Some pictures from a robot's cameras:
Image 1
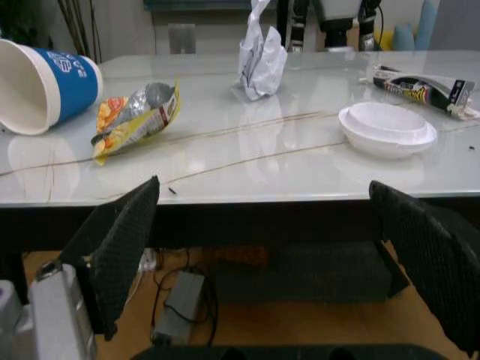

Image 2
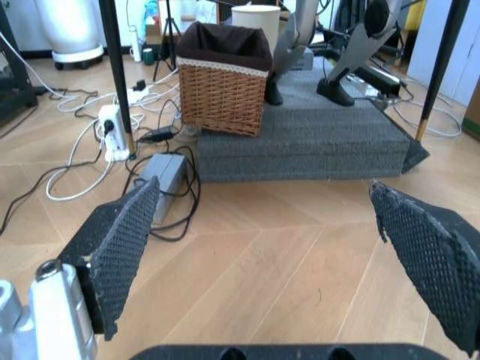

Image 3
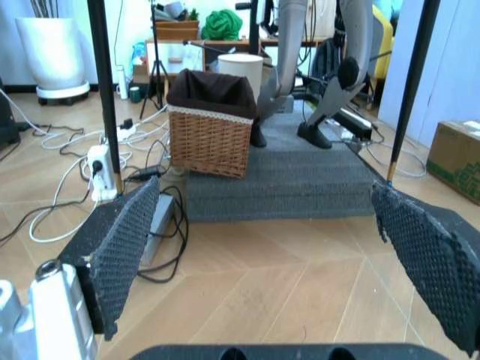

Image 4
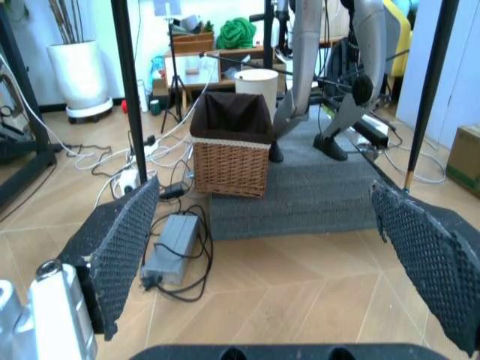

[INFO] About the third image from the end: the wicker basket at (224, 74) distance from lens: 803mm
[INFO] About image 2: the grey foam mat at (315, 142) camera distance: 863mm
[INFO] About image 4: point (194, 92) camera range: 2310mm
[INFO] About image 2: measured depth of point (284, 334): 526mm
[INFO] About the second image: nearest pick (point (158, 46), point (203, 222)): point (203, 222)
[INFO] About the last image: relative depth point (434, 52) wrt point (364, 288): 133mm
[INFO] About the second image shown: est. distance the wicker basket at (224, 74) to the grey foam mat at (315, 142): 366mm
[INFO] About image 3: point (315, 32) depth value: 2306mm
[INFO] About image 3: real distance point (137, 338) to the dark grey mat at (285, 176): 651mm
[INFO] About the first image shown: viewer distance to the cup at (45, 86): 276mm
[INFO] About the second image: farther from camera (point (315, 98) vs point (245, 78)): point (315, 98)
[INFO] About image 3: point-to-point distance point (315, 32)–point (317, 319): 2189mm
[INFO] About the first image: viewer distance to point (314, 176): 219mm
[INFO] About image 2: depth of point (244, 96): 836mm
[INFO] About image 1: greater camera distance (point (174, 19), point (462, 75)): point (174, 19)
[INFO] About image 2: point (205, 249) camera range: 692mm
